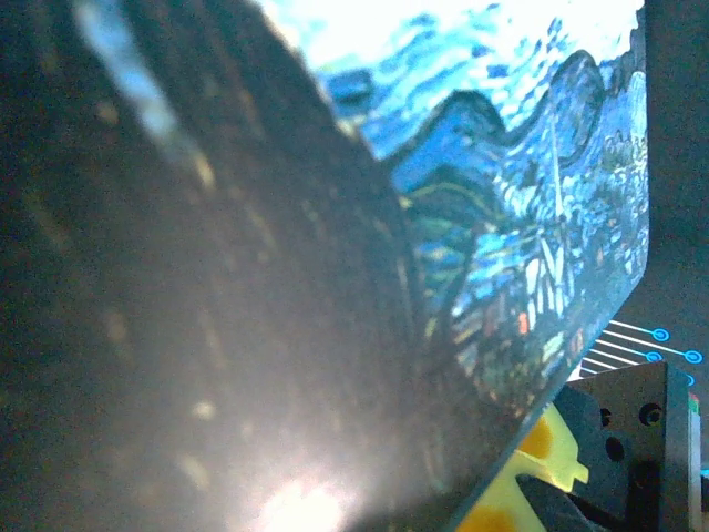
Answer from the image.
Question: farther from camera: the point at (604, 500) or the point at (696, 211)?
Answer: the point at (696, 211)

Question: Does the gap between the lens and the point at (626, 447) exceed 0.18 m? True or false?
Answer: false

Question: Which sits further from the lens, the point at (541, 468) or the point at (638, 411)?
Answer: the point at (638, 411)

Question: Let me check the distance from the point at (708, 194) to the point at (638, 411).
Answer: approx. 0.506 m

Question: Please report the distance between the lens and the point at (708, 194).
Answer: approx. 0.481 m

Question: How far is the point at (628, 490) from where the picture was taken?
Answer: approx. 0.104 m

